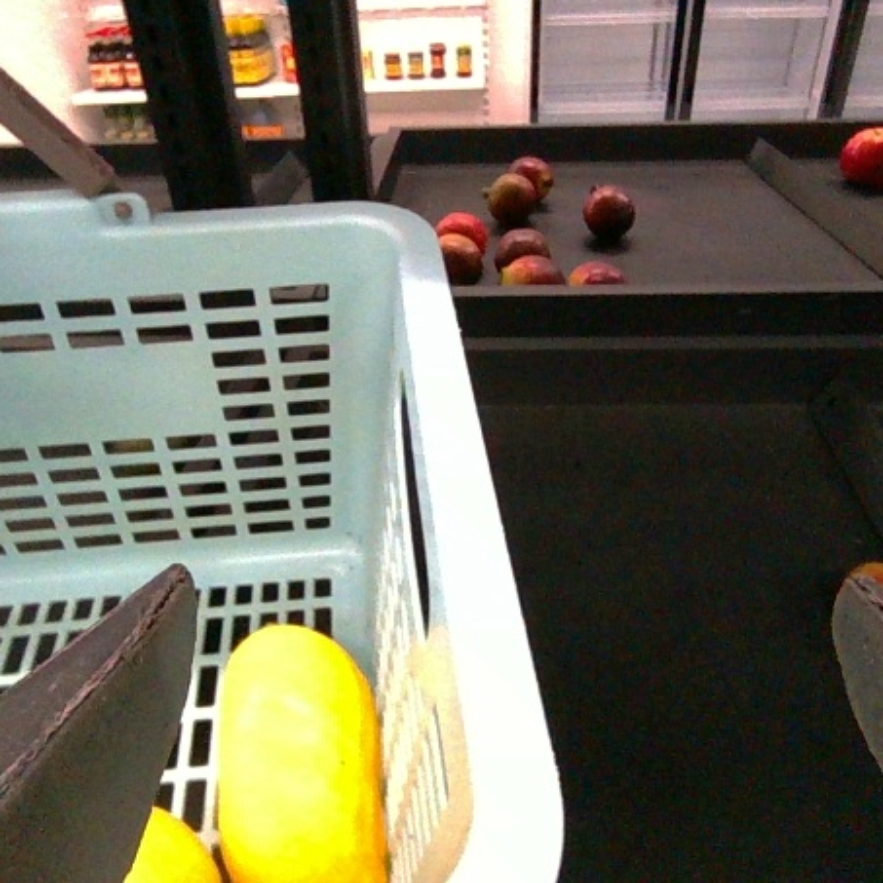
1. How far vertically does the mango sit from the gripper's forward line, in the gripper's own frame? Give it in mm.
down by 159 mm
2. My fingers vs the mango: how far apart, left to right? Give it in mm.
left by 59 mm
